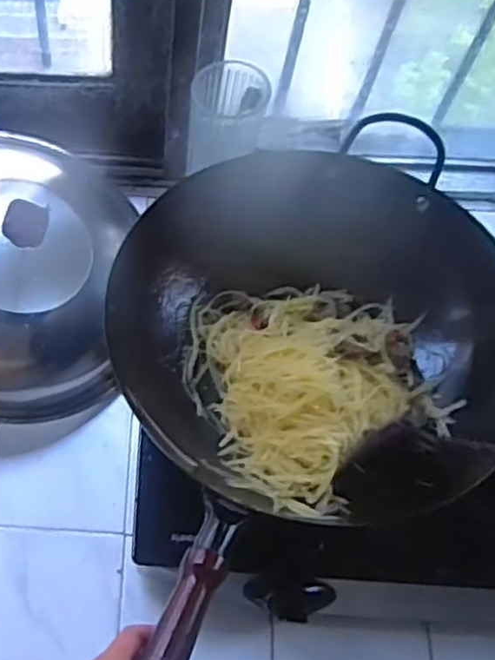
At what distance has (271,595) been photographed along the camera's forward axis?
2.024 ft

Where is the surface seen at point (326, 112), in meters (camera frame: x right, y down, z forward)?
(0.090, -0.273, 0.954)

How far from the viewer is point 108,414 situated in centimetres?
72.8

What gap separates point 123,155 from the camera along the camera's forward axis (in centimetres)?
90.4

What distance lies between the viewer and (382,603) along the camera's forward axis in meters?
0.679

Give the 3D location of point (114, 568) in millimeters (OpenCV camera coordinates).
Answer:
(-135, 242, 655)

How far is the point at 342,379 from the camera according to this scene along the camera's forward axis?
0.628m

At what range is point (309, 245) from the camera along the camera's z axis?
2.419 ft

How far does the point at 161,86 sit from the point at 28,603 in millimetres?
606

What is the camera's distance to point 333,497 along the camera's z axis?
1.927 feet

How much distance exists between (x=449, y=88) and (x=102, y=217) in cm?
46.9

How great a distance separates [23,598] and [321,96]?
70.8 centimetres

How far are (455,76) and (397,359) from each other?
453mm

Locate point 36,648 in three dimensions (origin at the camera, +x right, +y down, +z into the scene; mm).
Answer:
(-204, 310, 608)

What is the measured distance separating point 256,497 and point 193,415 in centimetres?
10.2

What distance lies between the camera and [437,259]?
693mm

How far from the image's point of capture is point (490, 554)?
64.3 cm
